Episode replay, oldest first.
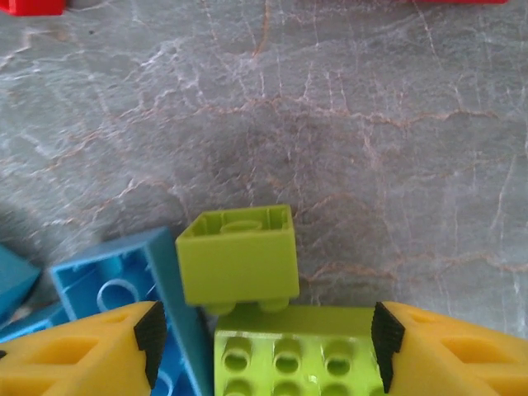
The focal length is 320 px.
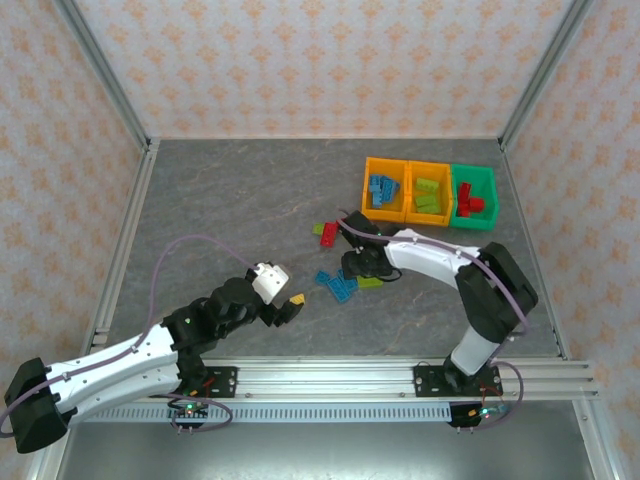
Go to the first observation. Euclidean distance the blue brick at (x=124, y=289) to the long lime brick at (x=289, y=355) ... 6 cm
